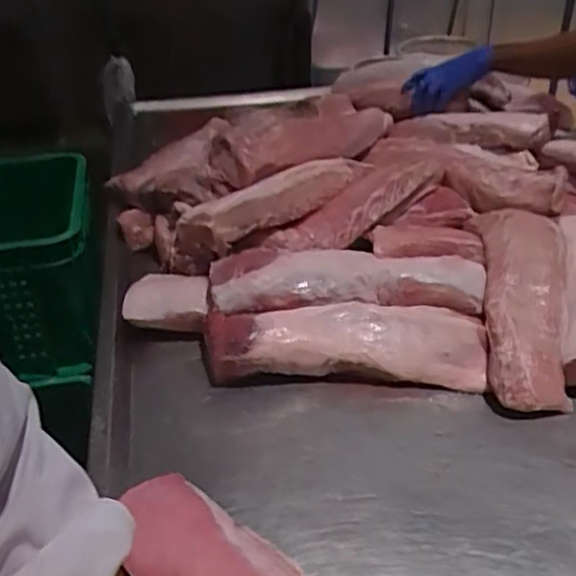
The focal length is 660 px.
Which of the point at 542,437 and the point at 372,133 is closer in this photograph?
the point at 542,437

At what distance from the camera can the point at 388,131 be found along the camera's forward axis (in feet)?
4.78

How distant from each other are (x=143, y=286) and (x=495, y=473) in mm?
605

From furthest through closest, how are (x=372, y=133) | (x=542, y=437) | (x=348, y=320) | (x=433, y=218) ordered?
(x=372, y=133), (x=433, y=218), (x=348, y=320), (x=542, y=437)

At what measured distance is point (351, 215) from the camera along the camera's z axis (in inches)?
44.98

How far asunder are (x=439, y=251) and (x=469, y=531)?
485mm

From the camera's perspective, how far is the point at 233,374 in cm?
95.9

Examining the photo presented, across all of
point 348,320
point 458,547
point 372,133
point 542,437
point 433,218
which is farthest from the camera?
point 372,133

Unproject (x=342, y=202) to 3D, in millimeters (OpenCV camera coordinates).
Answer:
(95, -151, 1159)

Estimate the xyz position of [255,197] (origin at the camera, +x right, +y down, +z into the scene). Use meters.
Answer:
(-0.055, -0.154, 1.115)

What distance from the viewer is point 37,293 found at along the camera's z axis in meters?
1.02

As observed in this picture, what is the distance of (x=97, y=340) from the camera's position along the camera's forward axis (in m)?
1.05

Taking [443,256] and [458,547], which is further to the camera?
[443,256]

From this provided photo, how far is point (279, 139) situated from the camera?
119.0cm

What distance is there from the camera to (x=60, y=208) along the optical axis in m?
1.08

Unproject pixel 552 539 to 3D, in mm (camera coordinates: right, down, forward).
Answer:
(298, 283, 743)

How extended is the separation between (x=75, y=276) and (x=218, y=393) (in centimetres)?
29.4

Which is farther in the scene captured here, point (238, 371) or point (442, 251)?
point (442, 251)

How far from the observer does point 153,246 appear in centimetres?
129.9

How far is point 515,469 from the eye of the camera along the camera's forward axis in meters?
0.83

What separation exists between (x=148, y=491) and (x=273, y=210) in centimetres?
54.2

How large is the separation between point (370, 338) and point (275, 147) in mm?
412

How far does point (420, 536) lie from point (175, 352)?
1.571 feet
